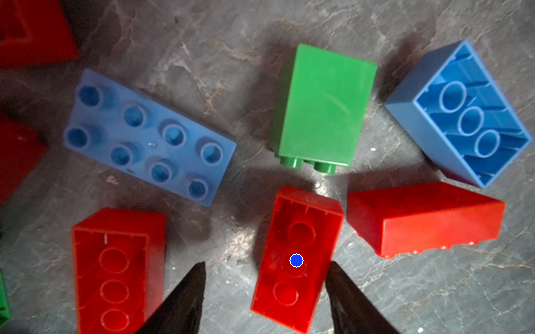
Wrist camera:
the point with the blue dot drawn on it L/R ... right
